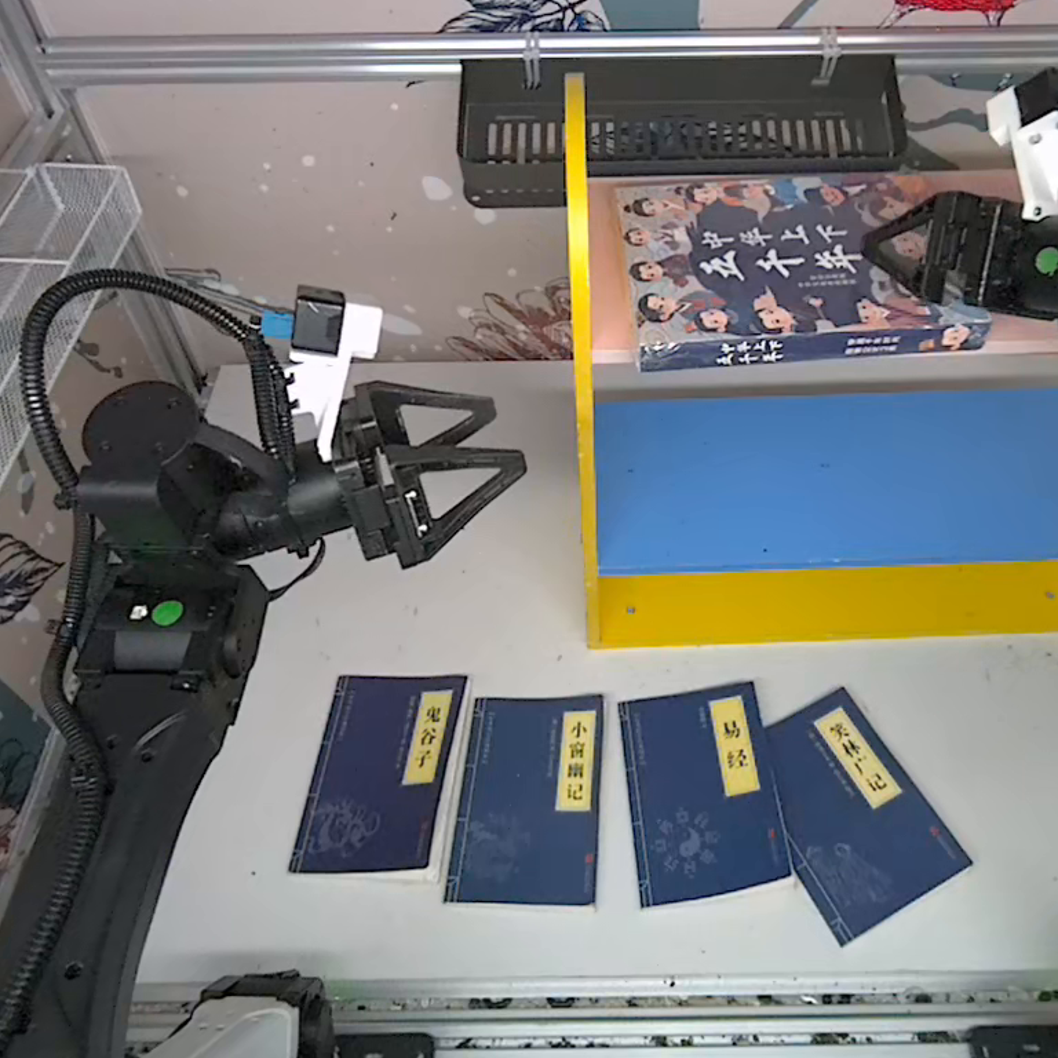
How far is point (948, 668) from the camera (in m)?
0.971
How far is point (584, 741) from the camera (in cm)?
90.5
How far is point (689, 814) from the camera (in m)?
0.863
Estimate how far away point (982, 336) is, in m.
0.666
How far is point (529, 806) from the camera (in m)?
0.871
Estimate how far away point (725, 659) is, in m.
0.978
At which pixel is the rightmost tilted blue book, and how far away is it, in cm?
(856, 825), 85.8 cm
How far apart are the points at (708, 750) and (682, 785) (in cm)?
4.1
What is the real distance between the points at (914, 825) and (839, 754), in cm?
8.5
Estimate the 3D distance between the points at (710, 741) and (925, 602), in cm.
26.6
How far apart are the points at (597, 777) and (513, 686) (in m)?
0.133
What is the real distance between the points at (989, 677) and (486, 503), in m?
0.617
